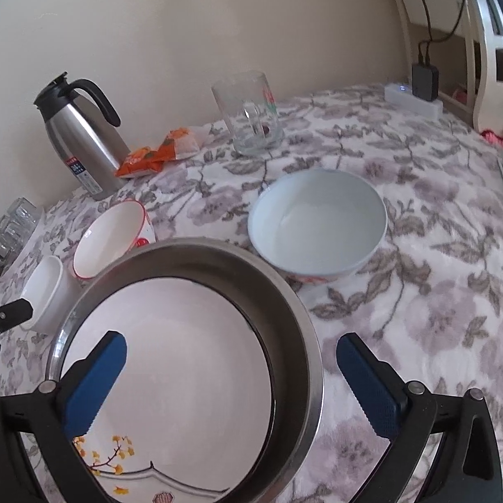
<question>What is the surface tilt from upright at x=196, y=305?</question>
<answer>approx. 61 deg</answer>
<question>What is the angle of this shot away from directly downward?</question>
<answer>approx. 39 deg</answer>
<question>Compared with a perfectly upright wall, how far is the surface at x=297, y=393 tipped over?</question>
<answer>approx. 87 deg</answer>
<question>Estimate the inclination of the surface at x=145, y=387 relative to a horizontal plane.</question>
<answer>approx. 6 deg</answer>
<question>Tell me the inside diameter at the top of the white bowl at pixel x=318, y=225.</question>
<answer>approx. 10.7 cm</answer>
